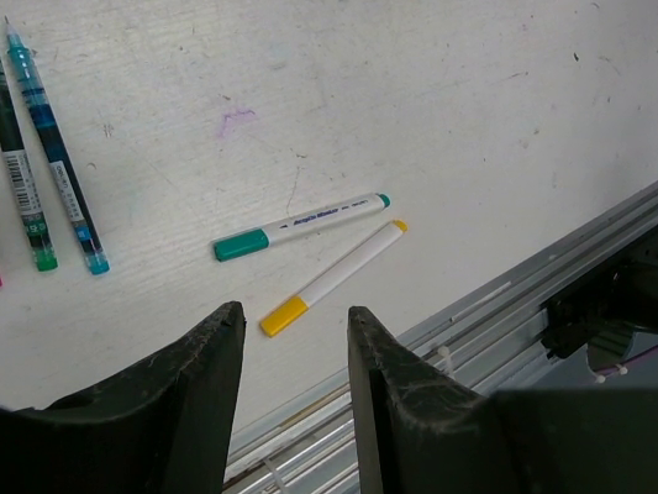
### Where along the depth axis is the yellow-capped white pen at 351,262, counting from the camera?
Around 32.9 cm

### Estimate depth: the blue-ended pen at 57,158.
Around 22.6 cm

### Which object has the greater depth, the green-ended pen at 10,146 or the ribbed aluminium rail at 505,300?
The ribbed aluminium rail

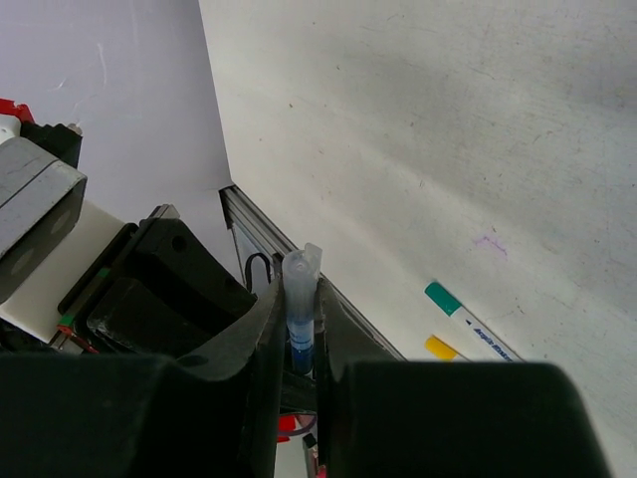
### Where along the depth axis is the spot at pixel 578,283, counting from the camera?
Around 21.7 cm

### Estimate depth: the spot at pixel 611,172.
Around 18.3 cm

### Which object has the greater depth, the spot at pixel 177,84 or the spot at pixel 331,253?
The spot at pixel 177,84

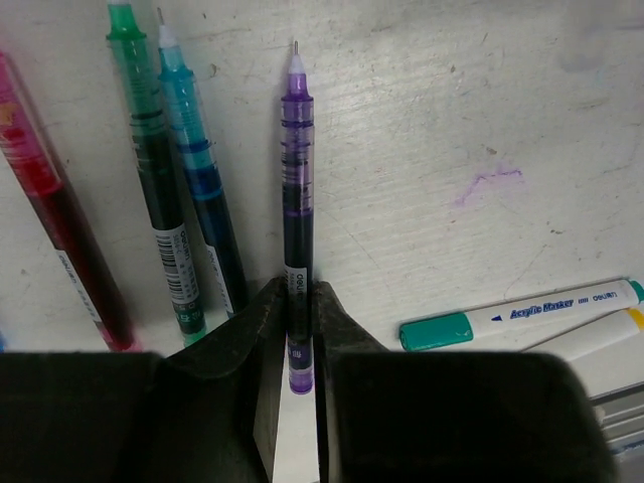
### Where along the depth axis is the green pen at 156,181, counting from the camera?
Around 10.9 cm

### Estimate depth: the spot at pixel 321,336.
Around 9.1 cm

### Which object has the greater depth, the yellow-tipped marker at 601,333 or the red pen at 60,221?
The yellow-tipped marker

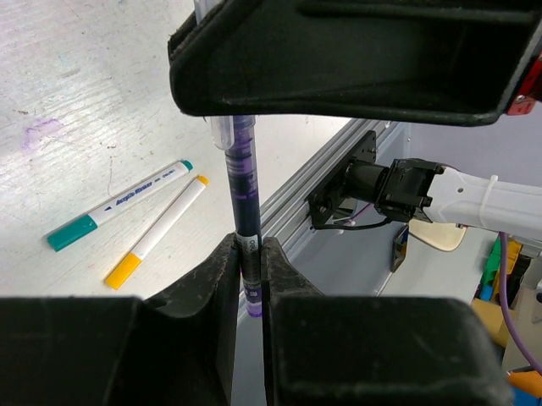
### Where along the depth axis is the spot at pixel 412,150, counting from the camera?
Around 78.0 cm

### Estimate depth: the purple pen at 245,199.
Around 11.5 cm

### Which object has the greater depth, the spot at pixel 357,176 or the spot at pixel 199,360?
The spot at pixel 357,176

